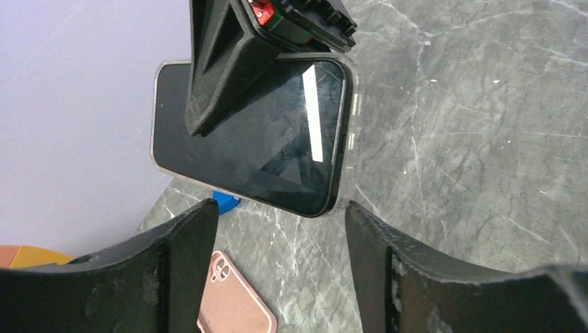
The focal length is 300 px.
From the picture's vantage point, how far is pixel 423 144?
0.32 meters

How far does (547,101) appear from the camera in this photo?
0.27m

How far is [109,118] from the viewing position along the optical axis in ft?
1.73

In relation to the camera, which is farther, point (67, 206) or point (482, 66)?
point (67, 206)

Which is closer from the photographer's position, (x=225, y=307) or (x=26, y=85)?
(x=225, y=307)

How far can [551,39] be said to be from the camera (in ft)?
0.98

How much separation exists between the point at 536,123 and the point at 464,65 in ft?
0.38

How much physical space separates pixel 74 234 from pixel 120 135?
0.20m

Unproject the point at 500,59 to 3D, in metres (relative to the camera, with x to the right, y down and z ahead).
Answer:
(0.226, -0.119, 0.323)

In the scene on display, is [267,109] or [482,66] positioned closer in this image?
[267,109]

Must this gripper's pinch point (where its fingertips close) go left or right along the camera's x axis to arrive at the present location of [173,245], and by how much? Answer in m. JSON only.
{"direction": "left", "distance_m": 0.031}

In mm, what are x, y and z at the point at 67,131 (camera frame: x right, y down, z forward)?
(-377, -62, 494)

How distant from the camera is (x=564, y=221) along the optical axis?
0.717 feet

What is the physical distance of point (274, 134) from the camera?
0.15m

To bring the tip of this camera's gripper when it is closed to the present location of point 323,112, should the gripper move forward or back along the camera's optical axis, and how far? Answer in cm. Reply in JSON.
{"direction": "back", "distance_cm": 1.8}

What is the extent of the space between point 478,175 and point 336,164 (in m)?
0.21

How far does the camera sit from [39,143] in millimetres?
475

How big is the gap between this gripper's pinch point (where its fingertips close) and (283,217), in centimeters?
24.2

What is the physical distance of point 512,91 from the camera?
295 millimetres

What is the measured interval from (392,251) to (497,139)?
0.26 m

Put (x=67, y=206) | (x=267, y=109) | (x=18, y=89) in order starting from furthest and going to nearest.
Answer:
(x=67, y=206) > (x=18, y=89) > (x=267, y=109)

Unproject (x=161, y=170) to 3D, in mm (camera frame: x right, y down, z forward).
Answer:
(-91, 1, 207)

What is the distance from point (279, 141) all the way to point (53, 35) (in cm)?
51.0

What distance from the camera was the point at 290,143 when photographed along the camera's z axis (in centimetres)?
14.2

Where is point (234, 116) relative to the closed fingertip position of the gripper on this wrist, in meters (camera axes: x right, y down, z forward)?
(-0.026, -0.046, 0.014)

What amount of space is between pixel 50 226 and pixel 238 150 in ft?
1.76

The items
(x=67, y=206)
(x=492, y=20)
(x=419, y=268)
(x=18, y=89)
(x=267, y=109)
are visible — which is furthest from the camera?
(x=67, y=206)
